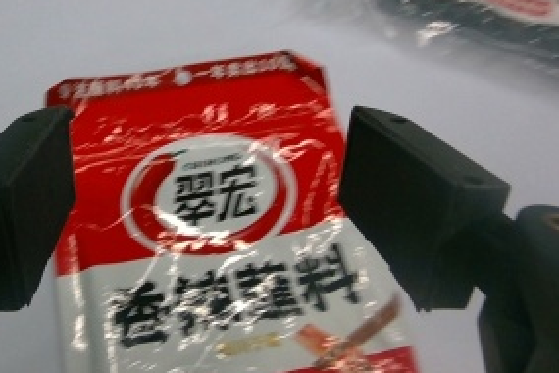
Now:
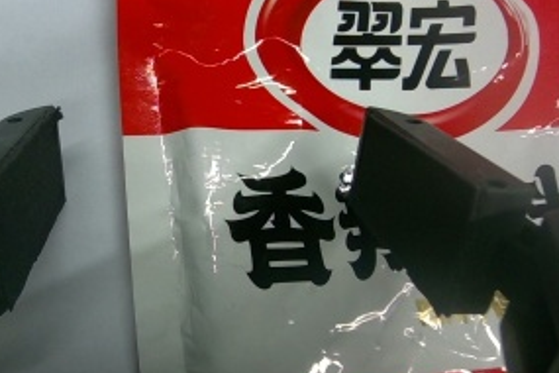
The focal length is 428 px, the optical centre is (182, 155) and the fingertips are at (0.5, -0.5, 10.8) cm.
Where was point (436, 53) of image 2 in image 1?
[236, 196]
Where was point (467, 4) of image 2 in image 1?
[250, 165]
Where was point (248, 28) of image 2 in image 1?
[122, 204]
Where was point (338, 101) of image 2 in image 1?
[178, 235]
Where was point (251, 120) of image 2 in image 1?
[125, 255]
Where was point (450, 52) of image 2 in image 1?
[244, 194]
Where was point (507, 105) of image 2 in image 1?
[279, 219]
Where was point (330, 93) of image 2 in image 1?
[174, 231]
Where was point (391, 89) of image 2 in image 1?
[211, 222]
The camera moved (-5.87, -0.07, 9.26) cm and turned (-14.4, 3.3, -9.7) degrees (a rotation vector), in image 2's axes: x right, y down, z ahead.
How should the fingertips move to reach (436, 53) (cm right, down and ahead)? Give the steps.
In image 1: (236, 196)
Lens distortion: small
Without the rotation = (236, 196) rotated by (14.4, -3.3, 9.7) degrees = (213, 95)
Disparity in x = 213 - 436 = -223 px
Pixels from centre = 213 - 182 = 31 px
Depth = (focal length * move right - pixels from centre * move ahead) / disparity = (428 * (-5.87) - 31 * 9.26) / (-223) = (-2512.36 - 287.06) / (-223) = -2799.42 / (-223) = 12.6 cm
Right of the camera = (x - centre x) * depth / focal length = (436 - 182) * 12.6 / 428 = 7.5 cm
Down from the camera = (y - centre y) * depth / focal length = (53 - 155) * 12.6 / 428 = -3.0 cm
From the fingertips = (right, down, depth) - fingertips = (7.5, -3.0, 12.6) - (0.5, -0.5, 10.8) = (7.0, -2.5, 1.8) cm
Would the fingertips close on that exact spot? no
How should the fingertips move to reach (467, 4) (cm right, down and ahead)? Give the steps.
In image 1: (250, 165)
Lens distortion: small
Without the rotation = (250, 165) rotated by (14.4, -3.3, 9.7) degrees = (233, 66)
Disparity in x = 233 - 467 = -234 px
Pixels from centre = 233 - 182 = 51 px
Depth = (focal length * move right - pixels from centre * move ahead) / disparity = (428 * (-5.87) - 51 * 9.26) / (-234) = (-2512.36 - 472.26) / (-234) = -2984.62 / (-234) = 12.8 cm
Right of the camera = (x - centre x) * depth / focal length = (467 - 182) * 12.8 / 428 = 8.5 cm
Down from the camera = (y - centre y) * depth / focal length = (4 - 155) * 12.8 / 428 = -4.5 cm
From the fingertips = (right, down, depth) - fingertips = (8.5, -4.5, 12.8) - (0.5, -0.5, 10.8) = (8.0, -4.0, 2.0) cm
Would the fingertips close on that exact spot? no
